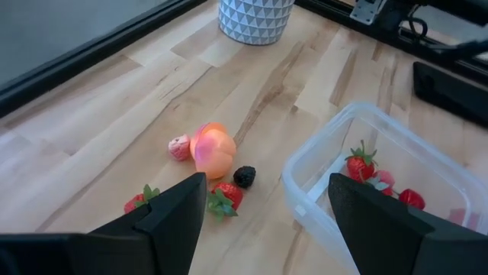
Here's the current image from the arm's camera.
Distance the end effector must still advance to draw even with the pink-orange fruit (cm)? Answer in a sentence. The gripper's remaining advance to be level with the pink-orange fruit is 15.2cm.
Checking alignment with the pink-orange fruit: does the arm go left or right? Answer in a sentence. Aligning the TCP with the pink-orange fruit requires a shift to the left.
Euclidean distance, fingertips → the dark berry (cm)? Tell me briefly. Measured from the fingertips, the dark berry is 17.5cm away.
